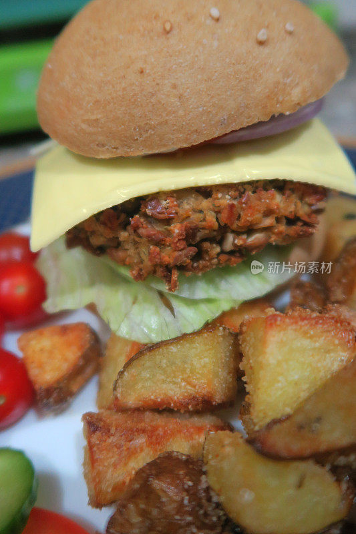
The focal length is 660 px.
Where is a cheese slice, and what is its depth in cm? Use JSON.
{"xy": [178, 169], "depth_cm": 19.6}
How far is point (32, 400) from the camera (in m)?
0.208
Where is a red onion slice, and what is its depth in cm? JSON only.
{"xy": [272, 125], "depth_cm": 19.8}
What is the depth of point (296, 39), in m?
0.195
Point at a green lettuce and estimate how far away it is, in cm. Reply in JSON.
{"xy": [151, 294], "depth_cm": 21.8}
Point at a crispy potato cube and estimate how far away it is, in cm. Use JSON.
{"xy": [135, 445], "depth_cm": 17.4}
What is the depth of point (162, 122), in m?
0.187
